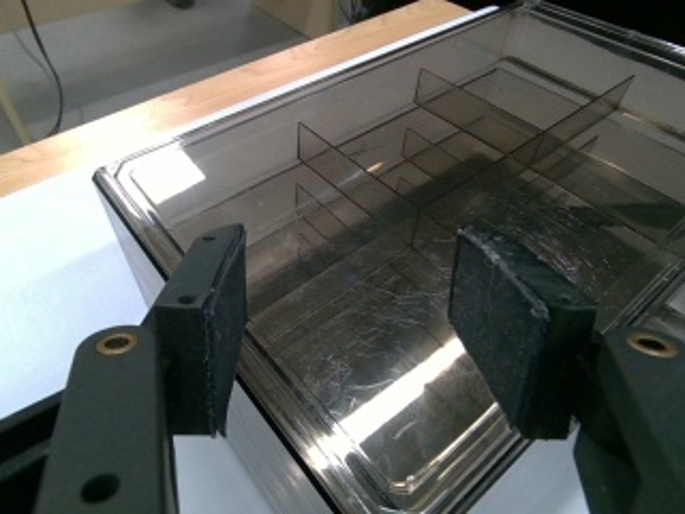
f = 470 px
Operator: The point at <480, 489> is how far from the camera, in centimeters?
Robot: roughly 8.8 cm
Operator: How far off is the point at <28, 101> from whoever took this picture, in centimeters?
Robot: roughly 150.7 cm
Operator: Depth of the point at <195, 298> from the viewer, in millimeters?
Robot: roughly 72 mm
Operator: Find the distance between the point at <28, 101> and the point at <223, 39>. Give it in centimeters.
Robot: roughly 76.9 cm
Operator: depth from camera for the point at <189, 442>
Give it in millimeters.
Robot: roughly 187 mm
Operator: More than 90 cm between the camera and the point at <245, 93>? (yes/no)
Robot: no
